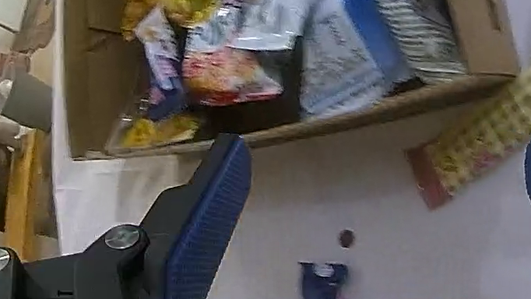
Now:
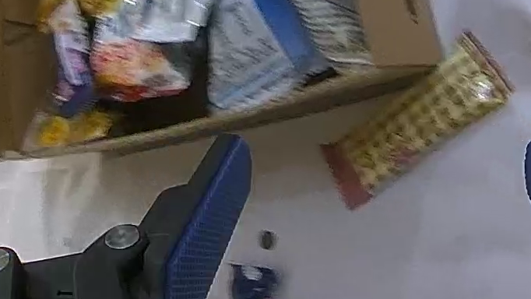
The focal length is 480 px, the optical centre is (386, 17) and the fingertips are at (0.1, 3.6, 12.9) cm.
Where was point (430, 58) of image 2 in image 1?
[510, 69]
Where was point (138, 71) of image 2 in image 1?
[231, 77]
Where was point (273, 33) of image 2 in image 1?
[365, 44]
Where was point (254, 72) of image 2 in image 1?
[345, 80]
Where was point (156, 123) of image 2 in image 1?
[244, 127]
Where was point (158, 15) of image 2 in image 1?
[253, 25]
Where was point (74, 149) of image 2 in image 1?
[156, 151]
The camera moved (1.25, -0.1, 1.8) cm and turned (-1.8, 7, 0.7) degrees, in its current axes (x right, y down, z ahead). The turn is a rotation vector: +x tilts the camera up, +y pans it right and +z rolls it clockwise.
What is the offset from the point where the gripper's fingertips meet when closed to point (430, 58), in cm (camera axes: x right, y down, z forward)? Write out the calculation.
Same point in image 1: (510, 69)
Lens distortion: too large to triangulate
Depth by eye ≈ 20.4 cm
Right of the camera = (x - centre x) · depth / focal length = (430 - 386) · 20.4 / 480 = 1.9 cm
Down from the camera = (y - centre y) · depth / focal length = (58 - 17) · 20.4 / 480 = 1.7 cm
Offset = (right, down, depth) - fingertips = (1.9, 1.7, 20.4) - (0.1, 3.6, 12.9) = (1.8, -1.9, 7.5) cm
Between the fingers? no
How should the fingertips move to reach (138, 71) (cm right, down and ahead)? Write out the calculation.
Same point in image 1: (231, 77)
Lens distortion: too large to triangulate
Depth by eye ≈ 21.8 cm
Right of the camera ≈ -12.5 cm
Down from the camera ≈ 2.7 cm
Offset = (right, down, depth) - fingertips = (-12.5, 2.7, 21.8) - (0.1, 3.6, 12.9) = (-12.6, -0.9, 8.9) cm
Between the fingers? no
